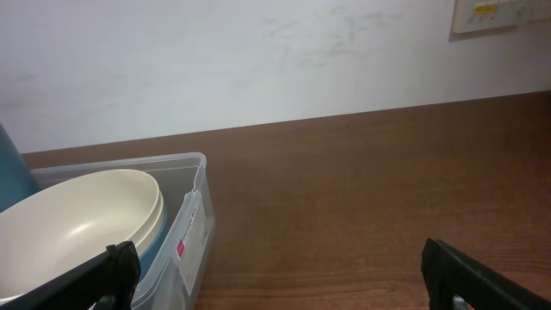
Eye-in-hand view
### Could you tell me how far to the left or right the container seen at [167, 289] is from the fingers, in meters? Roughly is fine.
0.08 m left

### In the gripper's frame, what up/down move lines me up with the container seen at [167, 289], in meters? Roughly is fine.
0.11 m down

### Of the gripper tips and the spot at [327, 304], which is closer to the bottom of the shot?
the spot at [327, 304]

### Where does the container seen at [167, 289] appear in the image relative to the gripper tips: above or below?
below

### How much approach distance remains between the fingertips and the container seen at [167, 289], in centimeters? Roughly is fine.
8 cm

